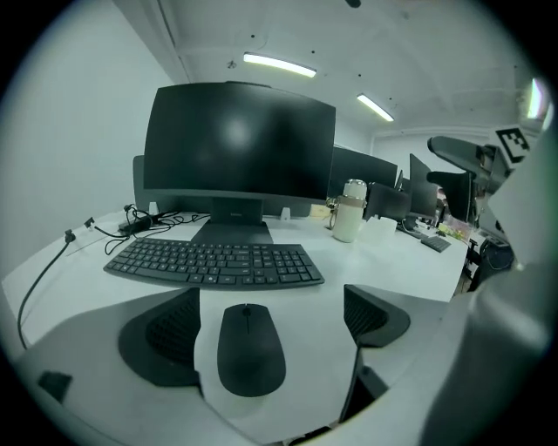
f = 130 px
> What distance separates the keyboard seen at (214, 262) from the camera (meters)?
The keyboard seen at (214, 262) sits about 0.22 m away.
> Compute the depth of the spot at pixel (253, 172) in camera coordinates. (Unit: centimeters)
32 cm.
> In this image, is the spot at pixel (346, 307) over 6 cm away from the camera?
yes
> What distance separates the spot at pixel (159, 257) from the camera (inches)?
Roughly 8 in from the viewpoint.
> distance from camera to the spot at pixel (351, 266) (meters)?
0.29 m from the camera.
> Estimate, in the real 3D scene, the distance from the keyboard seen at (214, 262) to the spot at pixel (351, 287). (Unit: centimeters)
About 22 cm apart.
